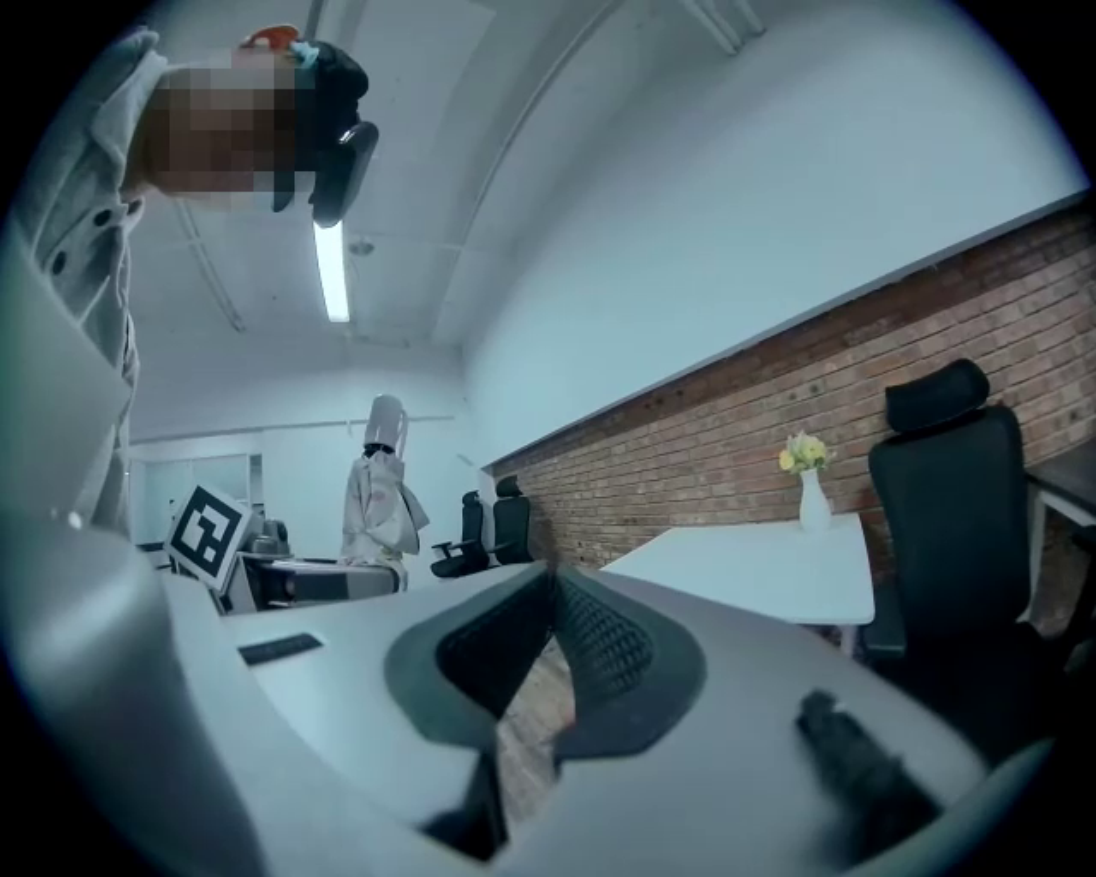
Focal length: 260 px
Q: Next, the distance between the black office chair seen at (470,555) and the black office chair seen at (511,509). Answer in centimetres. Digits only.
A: 88.6
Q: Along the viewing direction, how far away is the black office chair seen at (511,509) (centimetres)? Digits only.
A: 212.6
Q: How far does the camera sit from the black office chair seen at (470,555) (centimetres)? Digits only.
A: 250.4
